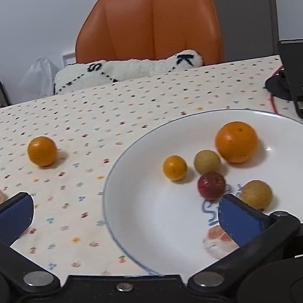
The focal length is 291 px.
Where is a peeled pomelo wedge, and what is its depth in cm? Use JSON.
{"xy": [217, 244], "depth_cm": 18.6}
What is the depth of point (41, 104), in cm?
56.3
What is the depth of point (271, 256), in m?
0.066
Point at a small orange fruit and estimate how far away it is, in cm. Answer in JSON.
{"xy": [174, 168], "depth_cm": 26.7}
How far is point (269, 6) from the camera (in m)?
1.509
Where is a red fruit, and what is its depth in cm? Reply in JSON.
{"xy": [211, 185], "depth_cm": 23.4}
